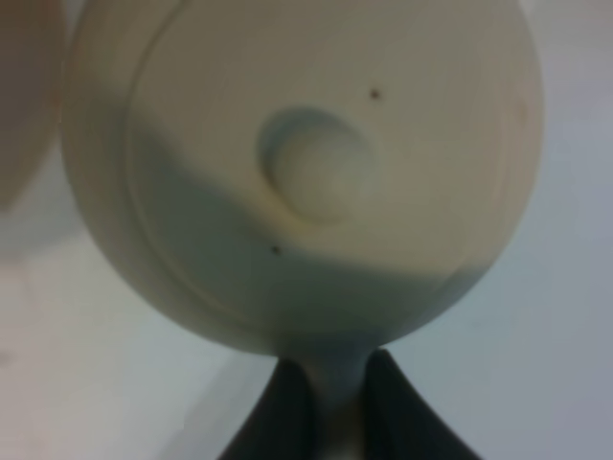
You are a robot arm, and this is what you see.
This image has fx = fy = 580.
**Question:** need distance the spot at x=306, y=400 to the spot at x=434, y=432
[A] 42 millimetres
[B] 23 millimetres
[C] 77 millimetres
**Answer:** [B]

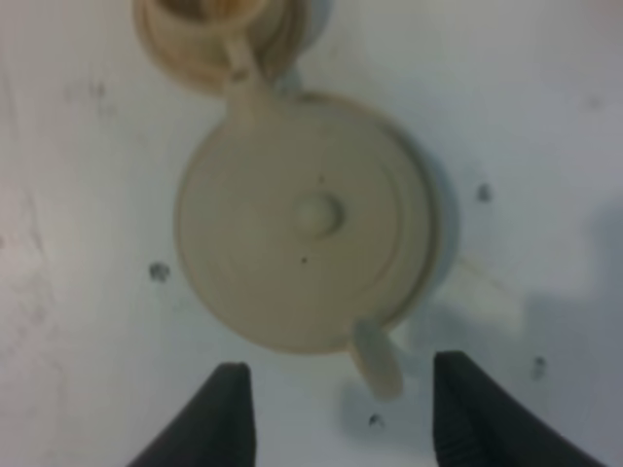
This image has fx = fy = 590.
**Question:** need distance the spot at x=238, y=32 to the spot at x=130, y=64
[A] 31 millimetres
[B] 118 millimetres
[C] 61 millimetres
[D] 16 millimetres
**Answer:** [C]

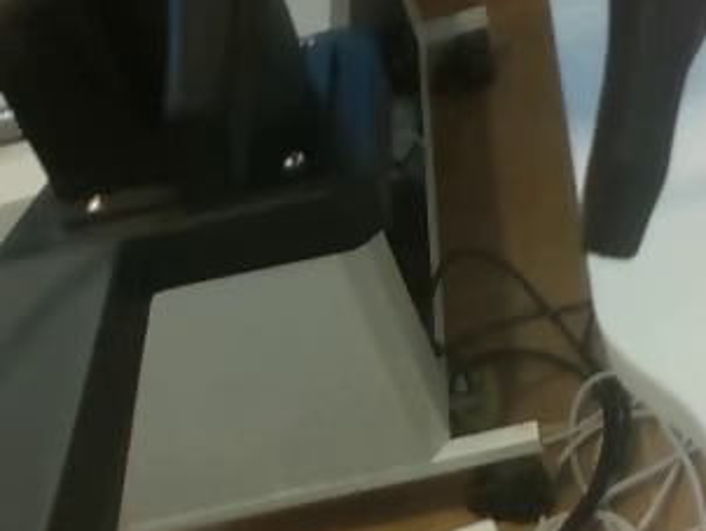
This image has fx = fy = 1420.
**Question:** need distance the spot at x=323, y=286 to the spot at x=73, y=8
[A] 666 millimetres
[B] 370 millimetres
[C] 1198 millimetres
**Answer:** [A]

